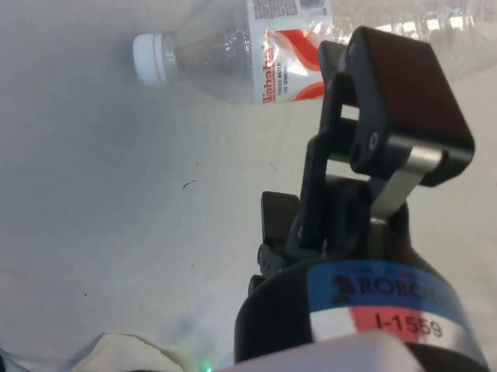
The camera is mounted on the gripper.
Input: Along whichever side is longest, how long is the white cap in mm? Tell me briefly.
Output: I make the white cap about 31 millimeters.
Input: Give me the range from the camera to the bottle @ column 245, row 50. I need it in mm. Tell me briefly.
Output: It's 278 millimeters away.
Input: Ignore everything else; how wide is the white cap in mm? Tell me briefly.
Output: It's about 18 millimeters across.
Input: depth from camera for the white cap
I need it in mm. Tell me briefly.
Output: It's 295 millimeters away.
